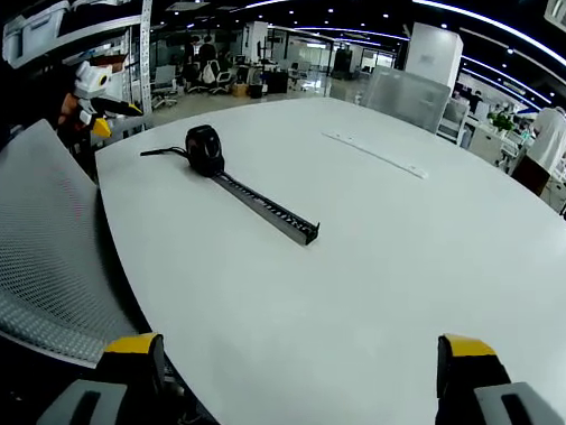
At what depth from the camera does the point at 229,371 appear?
17.2cm

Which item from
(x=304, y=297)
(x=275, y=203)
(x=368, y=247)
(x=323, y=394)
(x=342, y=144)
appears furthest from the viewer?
(x=342, y=144)

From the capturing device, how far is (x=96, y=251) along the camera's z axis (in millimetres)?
268

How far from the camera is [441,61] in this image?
11.450ft

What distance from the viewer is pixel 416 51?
3.779 m

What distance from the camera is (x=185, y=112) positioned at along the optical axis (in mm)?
3496

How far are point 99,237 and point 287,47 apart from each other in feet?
21.916

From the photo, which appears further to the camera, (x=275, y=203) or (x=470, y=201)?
(x=470, y=201)

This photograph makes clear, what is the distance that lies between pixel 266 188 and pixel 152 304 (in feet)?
0.856

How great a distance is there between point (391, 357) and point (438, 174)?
1.788 ft

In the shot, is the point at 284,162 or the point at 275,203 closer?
the point at 275,203

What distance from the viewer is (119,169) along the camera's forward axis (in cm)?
45.4

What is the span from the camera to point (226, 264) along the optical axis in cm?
27.3

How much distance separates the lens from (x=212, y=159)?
1.332ft

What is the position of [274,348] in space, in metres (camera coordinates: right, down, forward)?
(-0.009, 0.125, 0.195)

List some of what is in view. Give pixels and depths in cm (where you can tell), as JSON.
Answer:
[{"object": "grey mesh chair", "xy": [28, 233]}, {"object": "case", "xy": [204, 146], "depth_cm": 39.6}, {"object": "blade", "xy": [263, 204], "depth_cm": 35.1}]

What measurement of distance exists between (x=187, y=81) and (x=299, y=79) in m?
2.679

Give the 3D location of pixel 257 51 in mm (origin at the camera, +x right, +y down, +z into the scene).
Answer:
(-706, -4196, 5130)
